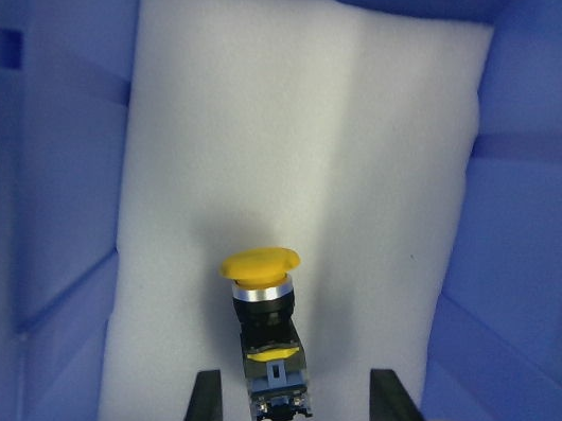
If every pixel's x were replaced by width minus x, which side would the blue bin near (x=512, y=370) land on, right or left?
left
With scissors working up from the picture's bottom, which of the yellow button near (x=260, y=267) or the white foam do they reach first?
the yellow button
